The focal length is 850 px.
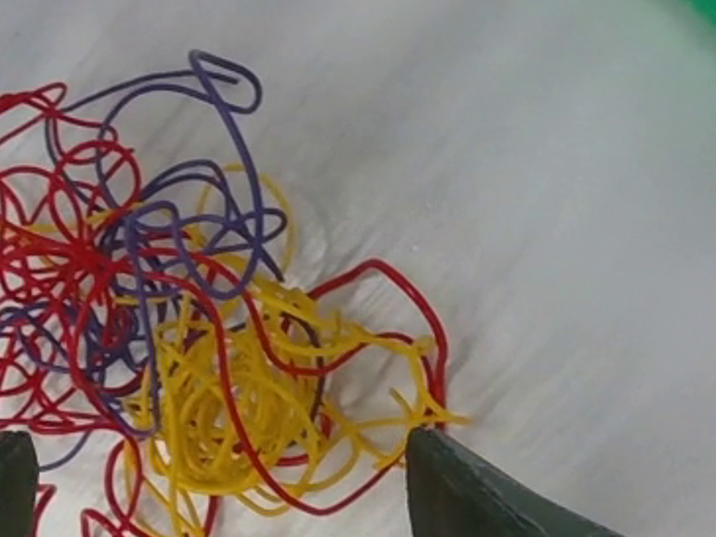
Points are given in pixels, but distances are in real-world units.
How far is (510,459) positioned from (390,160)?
9.3 centimetres

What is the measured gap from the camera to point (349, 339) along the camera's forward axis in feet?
0.818

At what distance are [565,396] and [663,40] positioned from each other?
0.099 meters

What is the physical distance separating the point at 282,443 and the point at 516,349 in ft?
0.232

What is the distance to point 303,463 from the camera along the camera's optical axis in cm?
25.0

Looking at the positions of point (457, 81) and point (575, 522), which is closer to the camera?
point (575, 522)

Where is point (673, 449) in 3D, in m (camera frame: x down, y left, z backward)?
(0.048, -0.082, -0.235)

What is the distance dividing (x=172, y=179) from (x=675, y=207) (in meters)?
0.148

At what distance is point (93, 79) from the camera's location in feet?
0.942

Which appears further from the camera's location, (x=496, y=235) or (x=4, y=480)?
(x=496, y=235)

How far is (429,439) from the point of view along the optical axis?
0.136 metres

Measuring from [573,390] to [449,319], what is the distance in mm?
39

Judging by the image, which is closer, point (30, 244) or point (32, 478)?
point (32, 478)

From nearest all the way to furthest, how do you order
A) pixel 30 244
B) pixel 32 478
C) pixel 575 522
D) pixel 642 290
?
pixel 575 522
pixel 32 478
pixel 642 290
pixel 30 244

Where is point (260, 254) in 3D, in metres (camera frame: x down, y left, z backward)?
(-0.004, 0.031, -0.262)

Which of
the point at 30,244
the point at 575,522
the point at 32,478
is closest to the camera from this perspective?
the point at 575,522

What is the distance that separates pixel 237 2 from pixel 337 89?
0.046 m

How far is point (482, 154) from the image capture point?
256 mm

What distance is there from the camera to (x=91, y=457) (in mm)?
269

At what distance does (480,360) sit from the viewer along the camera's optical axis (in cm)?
24.8

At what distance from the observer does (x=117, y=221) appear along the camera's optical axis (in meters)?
0.258

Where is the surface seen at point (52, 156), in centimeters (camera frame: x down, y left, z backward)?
(-3.9, 10.6, -28.5)

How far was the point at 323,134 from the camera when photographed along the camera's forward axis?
10.50 inches
